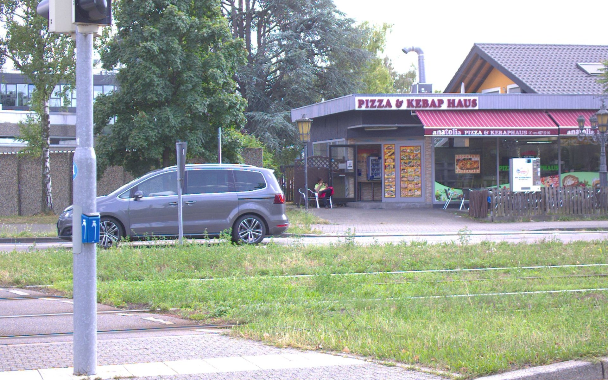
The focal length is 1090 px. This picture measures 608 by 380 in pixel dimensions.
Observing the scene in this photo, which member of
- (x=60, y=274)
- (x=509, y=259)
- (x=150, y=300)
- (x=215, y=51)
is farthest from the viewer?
(x=215, y=51)

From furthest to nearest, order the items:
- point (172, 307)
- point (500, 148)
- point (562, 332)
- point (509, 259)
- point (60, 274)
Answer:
point (500, 148) → point (509, 259) → point (60, 274) → point (172, 307) → point (562, 332)

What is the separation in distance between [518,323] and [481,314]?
0.56 metres

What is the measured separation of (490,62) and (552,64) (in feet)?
13.5

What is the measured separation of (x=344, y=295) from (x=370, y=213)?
23.4 metres

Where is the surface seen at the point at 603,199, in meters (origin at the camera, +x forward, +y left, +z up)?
(33.96, -9.44, -0.42)

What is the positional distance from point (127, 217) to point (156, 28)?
37.9ft

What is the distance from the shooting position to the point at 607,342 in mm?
8156

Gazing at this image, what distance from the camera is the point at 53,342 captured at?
932 cm

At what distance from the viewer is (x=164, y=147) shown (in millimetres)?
32583

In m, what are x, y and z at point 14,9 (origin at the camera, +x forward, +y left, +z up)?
(36.68, 9.72, 5.94)

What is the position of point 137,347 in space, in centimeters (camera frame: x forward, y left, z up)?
(900, 136, -133)

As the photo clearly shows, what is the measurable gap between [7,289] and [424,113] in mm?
24928

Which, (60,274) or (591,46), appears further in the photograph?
(591,46)

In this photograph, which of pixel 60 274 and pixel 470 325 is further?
pixel 60 274

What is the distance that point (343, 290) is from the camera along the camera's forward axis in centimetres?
1319

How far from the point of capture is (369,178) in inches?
1614

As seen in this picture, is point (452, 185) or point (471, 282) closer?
point (471, 282)

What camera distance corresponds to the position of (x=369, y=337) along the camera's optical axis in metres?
8.87

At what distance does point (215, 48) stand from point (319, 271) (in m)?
18.4

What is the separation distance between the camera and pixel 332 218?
3385 cm

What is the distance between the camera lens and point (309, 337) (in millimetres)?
8979

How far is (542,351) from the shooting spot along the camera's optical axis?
811 centimetres
